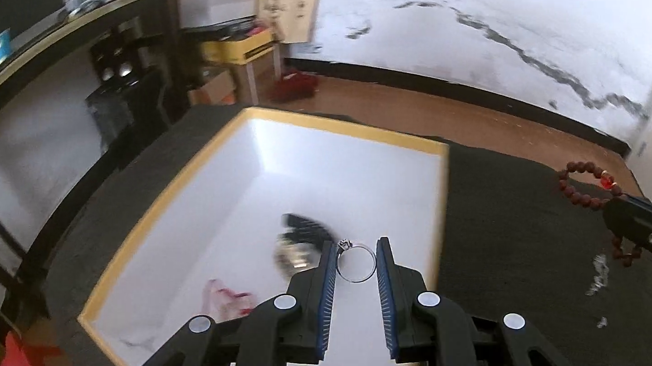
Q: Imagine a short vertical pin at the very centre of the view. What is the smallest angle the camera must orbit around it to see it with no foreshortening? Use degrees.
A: about 45 deg
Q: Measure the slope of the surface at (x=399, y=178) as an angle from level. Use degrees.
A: about 90 deg
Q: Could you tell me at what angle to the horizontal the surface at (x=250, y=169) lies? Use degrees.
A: about 88 deg
